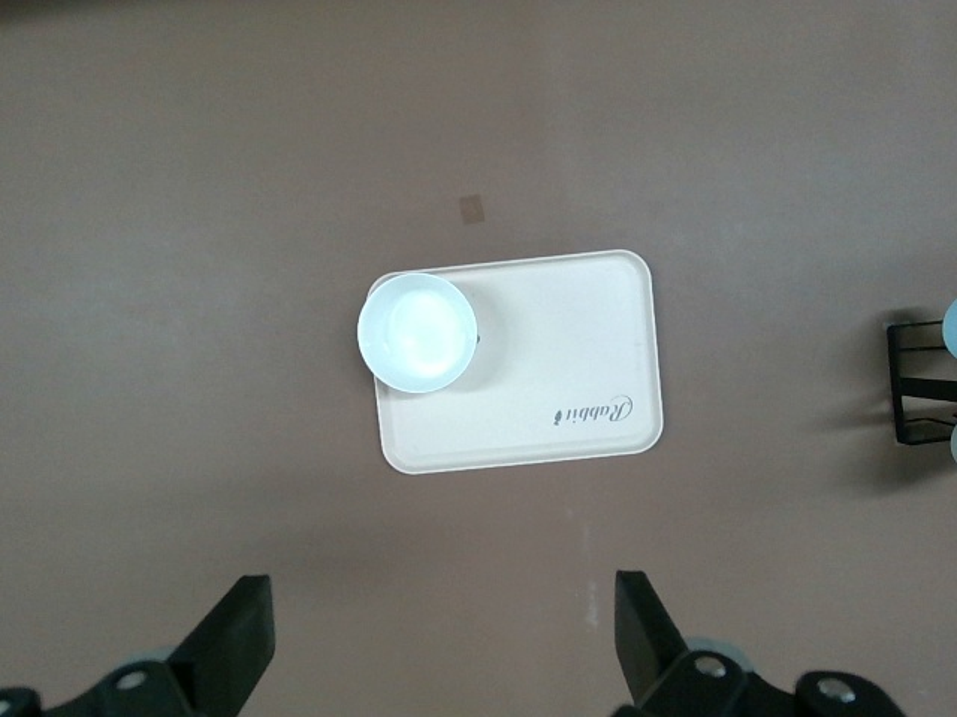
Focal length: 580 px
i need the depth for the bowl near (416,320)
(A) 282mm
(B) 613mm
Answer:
B
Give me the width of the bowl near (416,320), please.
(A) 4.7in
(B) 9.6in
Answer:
A
